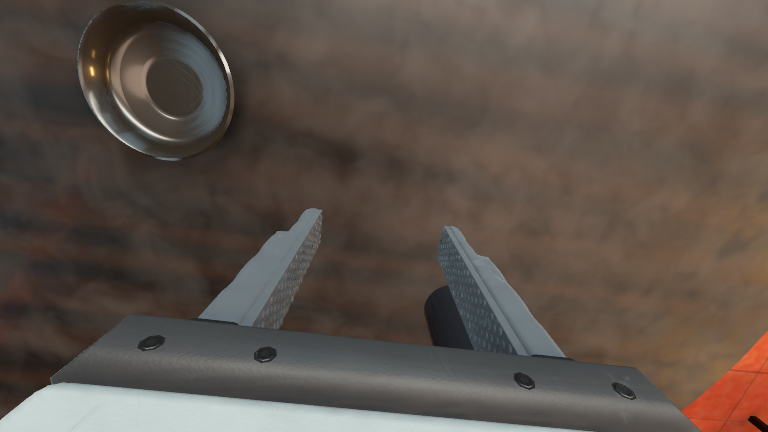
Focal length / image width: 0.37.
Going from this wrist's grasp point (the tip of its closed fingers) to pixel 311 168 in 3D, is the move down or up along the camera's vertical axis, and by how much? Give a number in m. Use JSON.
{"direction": "up", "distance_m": 0.051}

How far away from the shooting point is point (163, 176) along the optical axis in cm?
25.0

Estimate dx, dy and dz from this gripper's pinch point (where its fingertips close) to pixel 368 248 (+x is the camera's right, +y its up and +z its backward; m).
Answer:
(-0.012, -0.017, -0.069)

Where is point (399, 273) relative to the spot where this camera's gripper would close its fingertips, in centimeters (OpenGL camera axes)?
(1.6, -4.2, -7.8)

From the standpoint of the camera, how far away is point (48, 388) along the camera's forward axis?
0.173 feet

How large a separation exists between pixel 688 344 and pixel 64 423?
0.478 meters

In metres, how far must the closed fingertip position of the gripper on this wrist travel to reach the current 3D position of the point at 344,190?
0.069

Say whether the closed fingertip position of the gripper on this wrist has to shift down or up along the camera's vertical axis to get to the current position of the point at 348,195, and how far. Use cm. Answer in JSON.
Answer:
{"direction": "up", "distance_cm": 3.0}

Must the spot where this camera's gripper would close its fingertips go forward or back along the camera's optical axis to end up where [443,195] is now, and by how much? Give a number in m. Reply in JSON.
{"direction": "forward", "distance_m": 0.056}

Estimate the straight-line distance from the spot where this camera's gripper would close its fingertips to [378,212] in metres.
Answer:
0.060

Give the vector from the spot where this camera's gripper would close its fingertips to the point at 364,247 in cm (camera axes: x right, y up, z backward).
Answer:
(-1.6, -1.6, -6.8)

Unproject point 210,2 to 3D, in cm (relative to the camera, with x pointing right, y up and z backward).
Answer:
(-12.1, 14.9, -21.3)

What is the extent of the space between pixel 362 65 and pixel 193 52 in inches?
4.66

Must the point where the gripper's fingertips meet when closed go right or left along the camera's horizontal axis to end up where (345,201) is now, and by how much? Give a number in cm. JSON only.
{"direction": "left", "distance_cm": 3.1}

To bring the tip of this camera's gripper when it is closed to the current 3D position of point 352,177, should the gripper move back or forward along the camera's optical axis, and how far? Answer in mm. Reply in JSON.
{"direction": "forward", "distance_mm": 48}

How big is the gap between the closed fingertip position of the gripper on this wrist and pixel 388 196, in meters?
0.062

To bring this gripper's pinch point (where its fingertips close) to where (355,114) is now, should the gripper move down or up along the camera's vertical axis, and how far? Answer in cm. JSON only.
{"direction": "up", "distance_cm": 9.2}

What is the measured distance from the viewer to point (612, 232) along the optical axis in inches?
11.05

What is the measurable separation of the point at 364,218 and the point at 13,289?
325mm

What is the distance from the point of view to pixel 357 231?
271mm
